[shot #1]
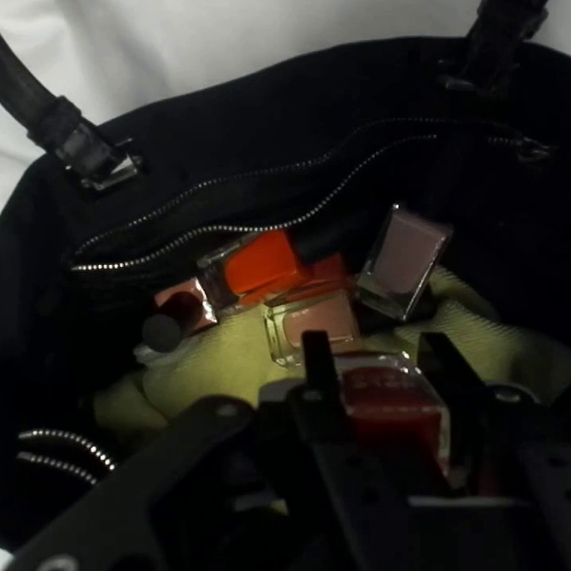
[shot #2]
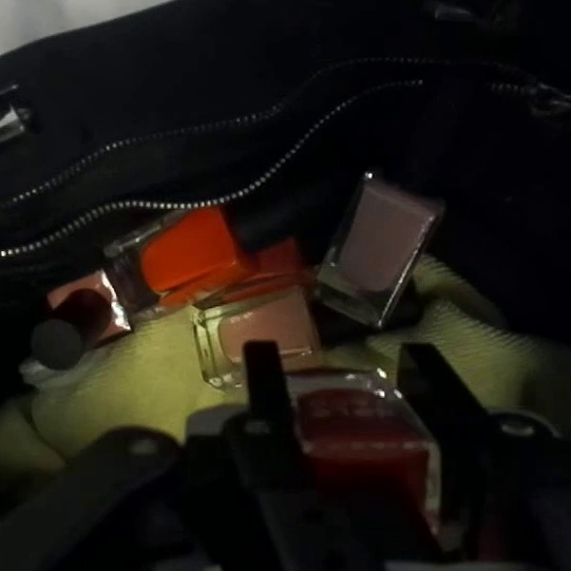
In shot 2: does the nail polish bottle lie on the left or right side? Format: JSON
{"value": "right"}

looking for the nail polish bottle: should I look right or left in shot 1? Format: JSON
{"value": "right"}

